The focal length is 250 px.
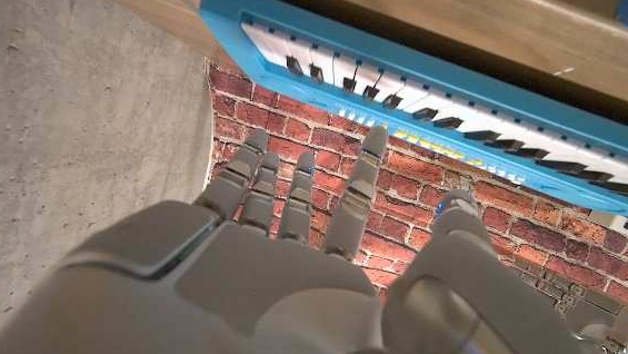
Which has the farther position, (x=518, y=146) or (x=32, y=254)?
(x=32, y=254)

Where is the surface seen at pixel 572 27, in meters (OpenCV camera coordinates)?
(0.113, -0.060, 0.109)

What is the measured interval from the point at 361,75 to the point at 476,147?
13.0cm

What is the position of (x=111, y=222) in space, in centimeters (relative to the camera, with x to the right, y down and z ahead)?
(-47.7, 9.9, 57.8)

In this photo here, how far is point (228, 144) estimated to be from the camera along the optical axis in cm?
90.8

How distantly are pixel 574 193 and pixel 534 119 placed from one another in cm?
15.3

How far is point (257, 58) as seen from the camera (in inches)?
8.47

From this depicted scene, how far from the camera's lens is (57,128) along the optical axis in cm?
40.4

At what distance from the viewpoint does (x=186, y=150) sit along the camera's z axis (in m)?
0.80

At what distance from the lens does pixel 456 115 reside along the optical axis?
18.3cm

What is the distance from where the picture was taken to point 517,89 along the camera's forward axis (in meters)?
0.15

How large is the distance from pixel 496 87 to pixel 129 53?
1.999 feet

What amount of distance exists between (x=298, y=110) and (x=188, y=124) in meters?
0.35

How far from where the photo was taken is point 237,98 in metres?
0.88

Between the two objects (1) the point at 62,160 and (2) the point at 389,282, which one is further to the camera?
(2) the point at 389,282

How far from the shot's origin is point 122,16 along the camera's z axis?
457mm

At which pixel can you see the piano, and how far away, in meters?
[430, 98], 0.170 meters

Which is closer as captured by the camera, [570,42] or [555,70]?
[570,42]
